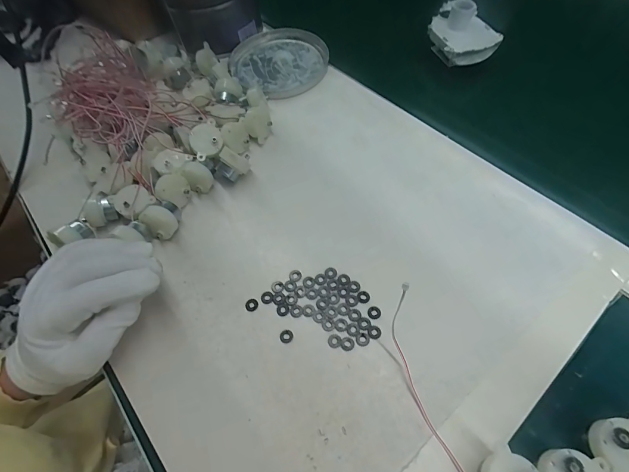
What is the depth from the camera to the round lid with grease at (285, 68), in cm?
44.0
